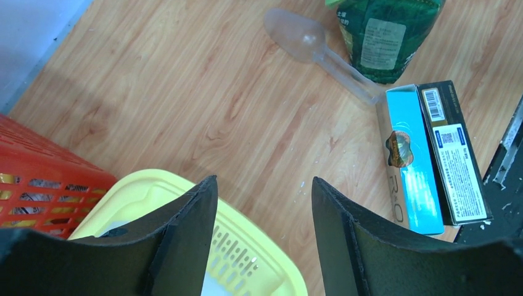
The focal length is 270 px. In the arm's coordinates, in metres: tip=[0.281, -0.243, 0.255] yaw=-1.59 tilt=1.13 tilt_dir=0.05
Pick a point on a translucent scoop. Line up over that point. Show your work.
Translucent scoop: pixel (302, 40)
Going straight down, the gripper lands at: (286, 202)
Offset right in the image ≈ 0.028 m
Offset up in the image ≈ 0.249 m
Image right, in the arm's axes = (cos(yaw), sin(yaw)) = (cos(-1.59), sin(-1.59)) = (-0.019, -1.000)
Image up, in the arm's axes = (-sin(yaw), cos(yaw)) = (1.000, -0.019)
Move = offset right · image right + offset up · image up = 0.028 · (-0.019, -1.000) + 0.249 · (1.000, -0.019) = (0.248, -0.033) m
Target = tip + move = (0.281, -0.243) + (0.248, -0.033) = (0.529, -0.276) m
Distance to move = √(0.248² + (-0.033)²) = 0.250 m
Lined up before moving (within 0.02 m)? 0.250 ≥ 0.02, so no
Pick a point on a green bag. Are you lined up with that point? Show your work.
Green bag: pixel (385, 30)
Going straight down, the gripper lands at: (286, 202)
Offset right in the image ≈ 0.127 m
Offset up in the image ≈ 0.200 m
Image right, in the arm's axes = (cos(yaw), sin(yaw)) = (cos(-1.59), sin(-1.59)) = (-0.019, -1.000)
Image up, in the arm's axes = (-sin(yaw), cos(yaw)) = (1.000, -0.019)
Move = offset right · image right + offset up · image up = 0.127 · (-0.019, -1.000) + 0.200 · (1.000, -0.019) = (0.198, -0.131) m
Target = tip + move = (0.281, -0.243) + (0.198, -0.131) = (0.479, -0.374) m
Distance to move = √(0.198² + (-0.131)²) = 0.237 m
Lined up (within 0.02 m)? 0.237 ≥ 0.02, so no
